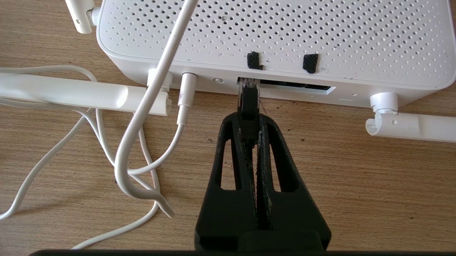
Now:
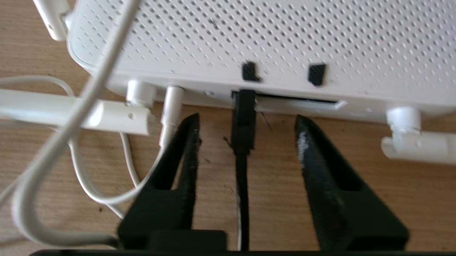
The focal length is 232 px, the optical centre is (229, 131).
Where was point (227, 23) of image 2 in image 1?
[234, 19]
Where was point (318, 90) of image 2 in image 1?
[311, 77]
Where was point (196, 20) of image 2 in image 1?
[208, 16]
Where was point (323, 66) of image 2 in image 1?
[316, 56]
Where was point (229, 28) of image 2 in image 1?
[236, 23]
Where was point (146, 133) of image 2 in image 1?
[165, 114]
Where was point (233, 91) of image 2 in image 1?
[239, 78]
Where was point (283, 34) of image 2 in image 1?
[281, 28]
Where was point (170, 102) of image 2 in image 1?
[185, 87]
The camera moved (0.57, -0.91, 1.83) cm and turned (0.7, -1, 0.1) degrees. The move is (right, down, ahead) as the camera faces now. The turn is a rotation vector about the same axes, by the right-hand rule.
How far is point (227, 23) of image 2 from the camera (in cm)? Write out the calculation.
In image 1: (234, 19)
Lens distortion: small
With the camera's turn undone = (234, 19) rotated by (-0.7, 1, -0.1) degrees = (238, 22)
Parallax in x = 238 - 227 = 11 px
Pixels from centre = 238 - 229 = 9 px
Depth = (focal length · move right - pixels from centre · move ahead) / parallax = (232 · 0.57 - 9 · 1.83) / 11 = (132.24 - 16.47) / 11 = 115.77 / 11 = 10.5 cm
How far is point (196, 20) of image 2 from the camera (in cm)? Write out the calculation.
In image 1: (208, 16)
Lens distortion: small
With the camera's turn undone = (208, 16) rotated by (-0.7, 1, -0.1) degrees = (212, 20)
Parallax in x = 212 - 196 = 16 px
Pixels from centre = 212 - 229 = -17 px
Depth = (focal length · move right - pixels from centre · move ahead) / parallax = (232 · 0.57 - (-17) · 1.83) / 16 = (132.24 - (-31.11)) / 16 = 163.35 / 16 = 10.2 cm
